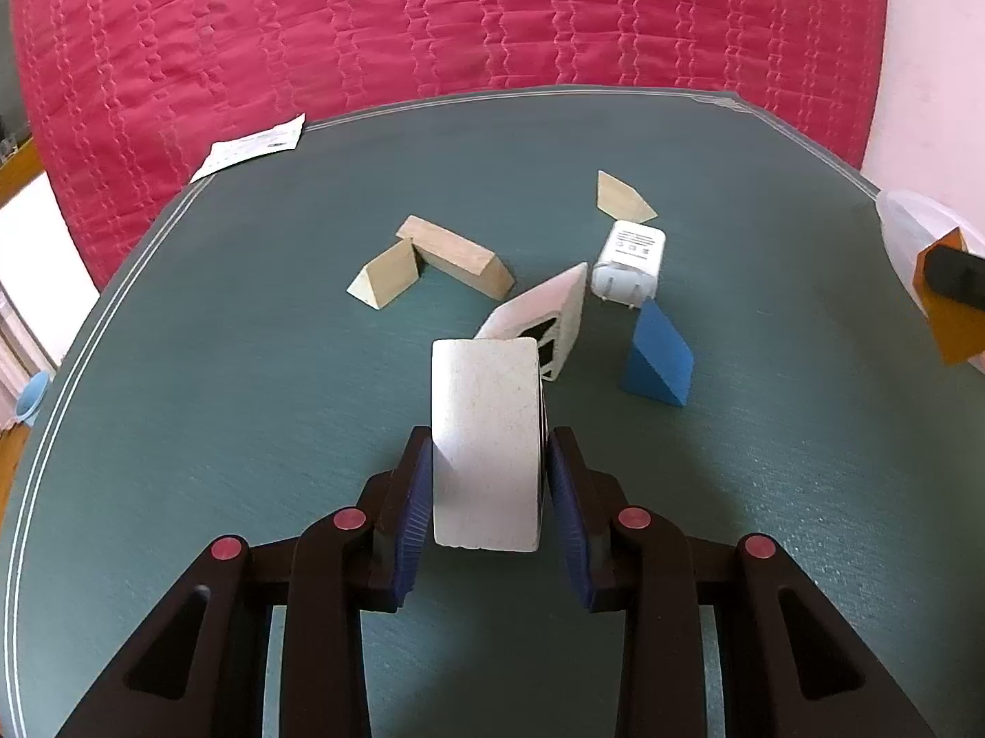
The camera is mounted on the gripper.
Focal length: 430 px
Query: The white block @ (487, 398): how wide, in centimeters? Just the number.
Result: 2.9
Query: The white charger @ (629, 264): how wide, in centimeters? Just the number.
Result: 2.9
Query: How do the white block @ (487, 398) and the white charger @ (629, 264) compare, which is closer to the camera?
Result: white block
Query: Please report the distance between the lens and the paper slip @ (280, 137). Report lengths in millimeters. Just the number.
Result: 431
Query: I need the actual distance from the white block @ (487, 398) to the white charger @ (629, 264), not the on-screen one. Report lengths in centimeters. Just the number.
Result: 10.6
